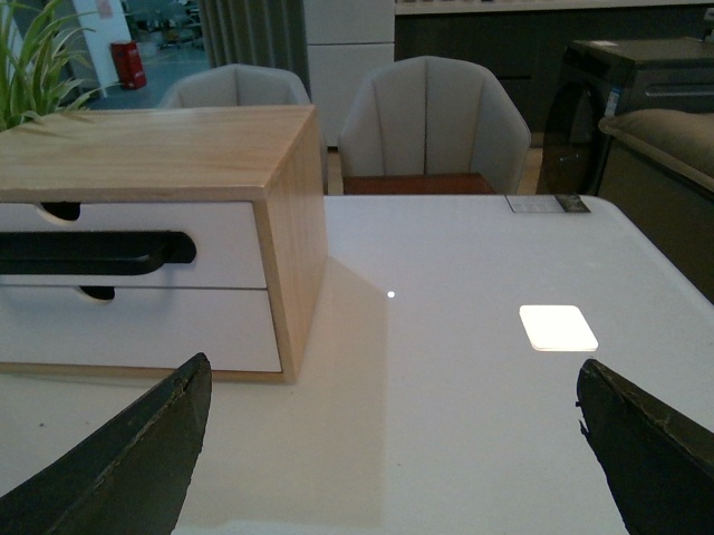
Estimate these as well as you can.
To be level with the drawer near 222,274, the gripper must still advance 0.243 metres.
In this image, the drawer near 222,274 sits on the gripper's left.
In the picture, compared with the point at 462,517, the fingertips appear higher.
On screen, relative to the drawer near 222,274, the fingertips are lower.
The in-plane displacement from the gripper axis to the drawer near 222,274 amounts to 0.121 metres left and 0.117 metres down.
